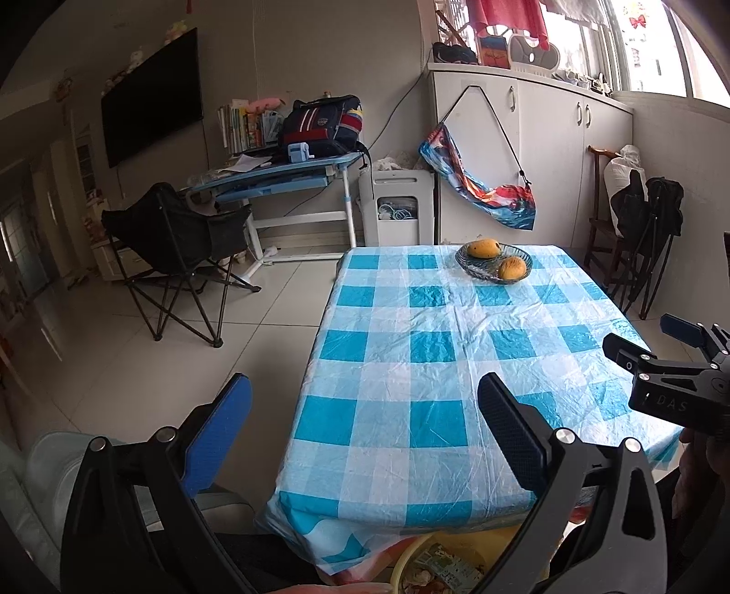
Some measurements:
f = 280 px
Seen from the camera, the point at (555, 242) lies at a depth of 125.7cm.
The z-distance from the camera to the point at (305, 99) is 124.0cm.
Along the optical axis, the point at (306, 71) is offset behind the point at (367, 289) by 68.1cm.
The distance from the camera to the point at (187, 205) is 130.5cm.
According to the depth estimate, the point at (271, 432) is 70.5cm from the camera.
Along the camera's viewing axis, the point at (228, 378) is 88.2cm out.
